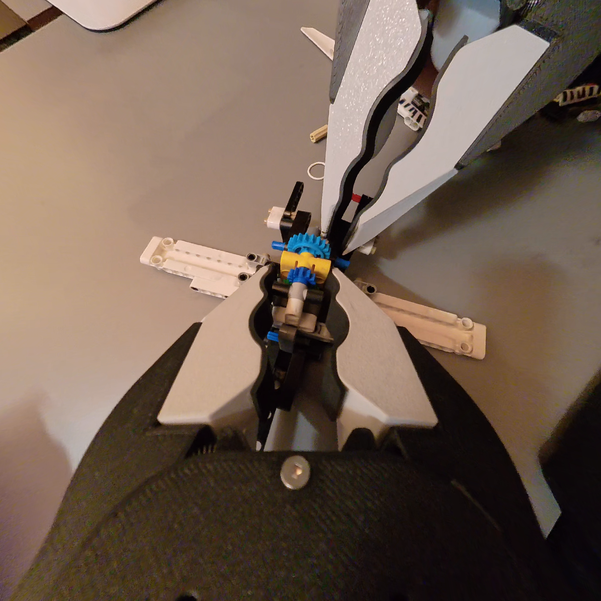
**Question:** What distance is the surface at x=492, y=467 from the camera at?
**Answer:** 5.5 centimetres

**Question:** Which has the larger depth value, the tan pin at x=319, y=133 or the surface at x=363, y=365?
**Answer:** The tan pin at x=319, y=133

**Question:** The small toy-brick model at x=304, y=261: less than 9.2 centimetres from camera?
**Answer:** No

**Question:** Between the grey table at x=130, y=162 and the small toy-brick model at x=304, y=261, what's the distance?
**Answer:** 19.5 centimetres

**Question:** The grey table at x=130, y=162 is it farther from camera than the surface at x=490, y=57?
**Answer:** Yes

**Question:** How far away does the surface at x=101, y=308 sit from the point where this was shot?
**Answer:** 17.8 centimetres

